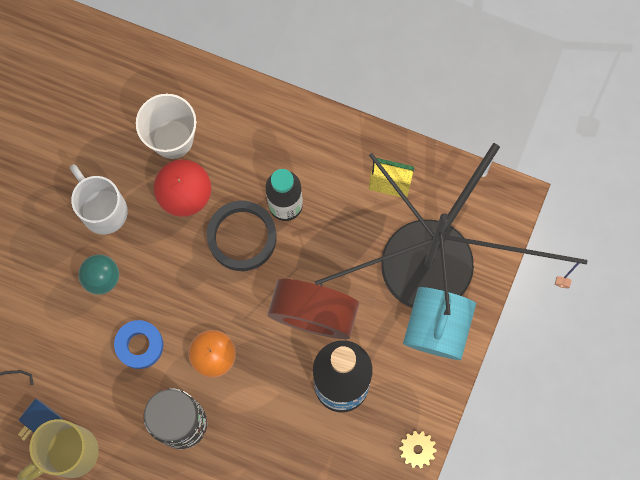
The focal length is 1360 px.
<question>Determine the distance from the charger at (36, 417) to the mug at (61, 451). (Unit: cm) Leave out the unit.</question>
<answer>7</answer>
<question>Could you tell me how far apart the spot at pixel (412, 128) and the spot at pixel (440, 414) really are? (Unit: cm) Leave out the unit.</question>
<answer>113</answer>
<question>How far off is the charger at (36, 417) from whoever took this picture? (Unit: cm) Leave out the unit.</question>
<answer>185</answer>
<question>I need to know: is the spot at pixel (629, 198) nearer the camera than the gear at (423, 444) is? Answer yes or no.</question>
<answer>No</answer>
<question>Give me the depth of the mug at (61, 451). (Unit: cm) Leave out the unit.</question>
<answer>188</answer>
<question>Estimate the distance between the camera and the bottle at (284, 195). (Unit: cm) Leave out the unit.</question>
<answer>184</answer>
